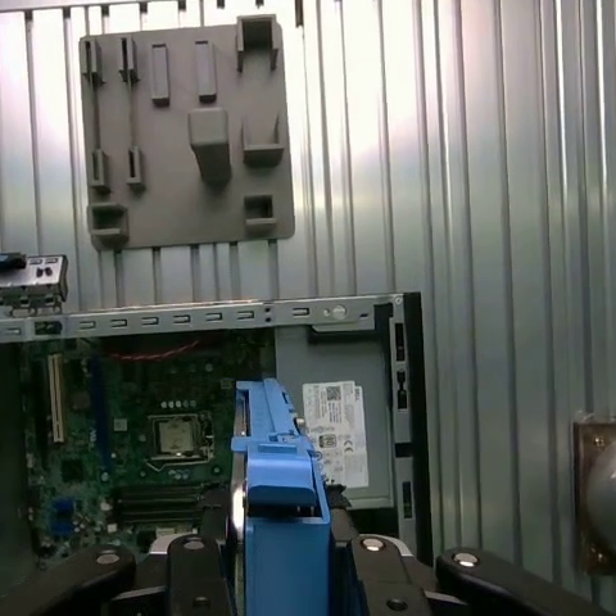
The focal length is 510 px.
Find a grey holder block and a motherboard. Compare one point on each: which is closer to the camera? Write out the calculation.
Grey holder block: pixel (209, 140), depth: about 37.3 cm
Motherboard: pixel (128, 413), depth: about 50.7 cm
Compare the depths: 37.3 < 50.7
Answer: grey holder block
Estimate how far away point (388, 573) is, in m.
0.101
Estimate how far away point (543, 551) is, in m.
0.522
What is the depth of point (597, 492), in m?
0.497
